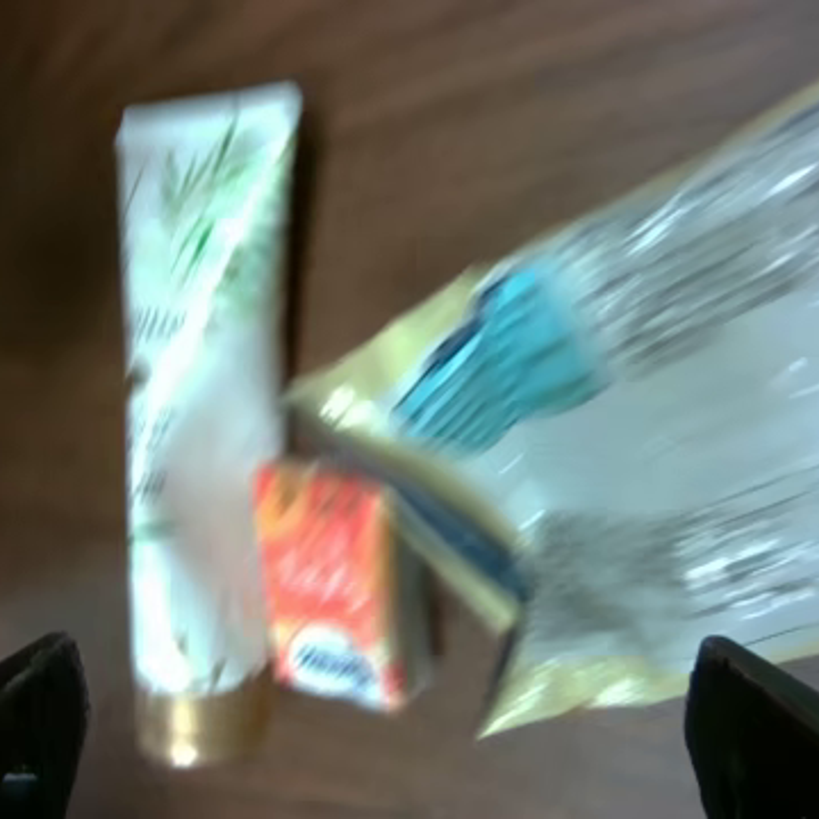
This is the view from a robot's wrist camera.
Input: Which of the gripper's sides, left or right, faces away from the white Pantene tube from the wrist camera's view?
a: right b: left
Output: a
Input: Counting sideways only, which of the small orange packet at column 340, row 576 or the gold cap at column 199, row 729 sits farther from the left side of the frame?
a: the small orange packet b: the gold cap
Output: a
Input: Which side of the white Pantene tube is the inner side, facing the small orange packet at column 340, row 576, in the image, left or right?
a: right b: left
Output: a
